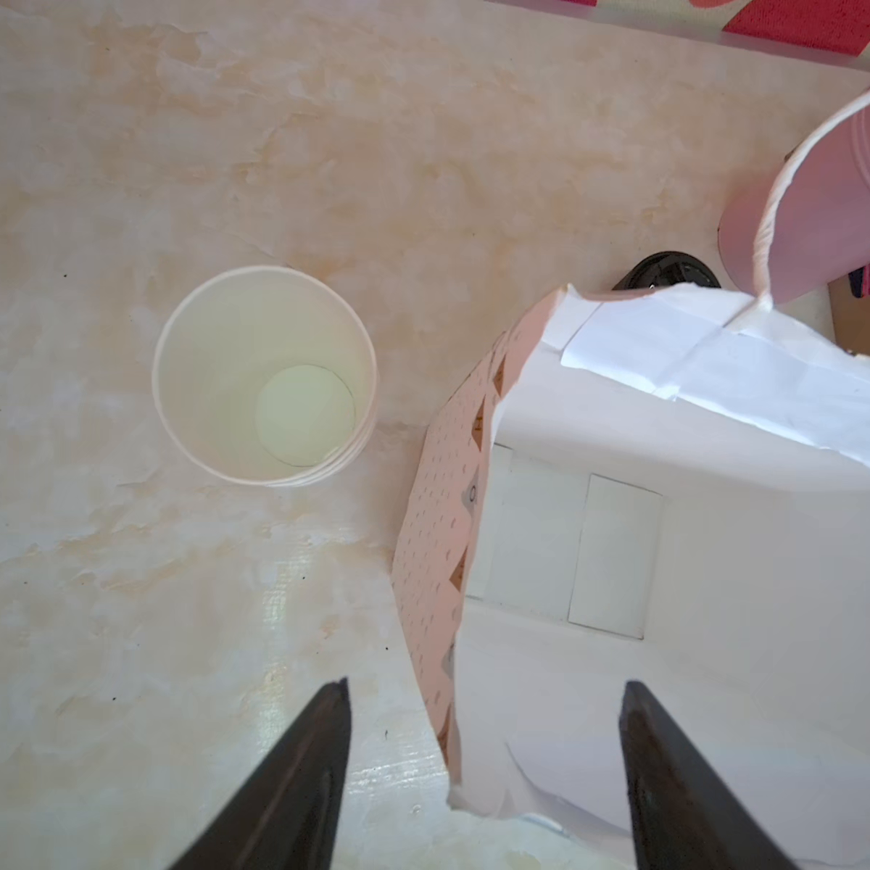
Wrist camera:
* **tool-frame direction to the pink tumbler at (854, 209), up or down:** up
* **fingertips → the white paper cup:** 24 cm
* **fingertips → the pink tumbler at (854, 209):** 41 cm
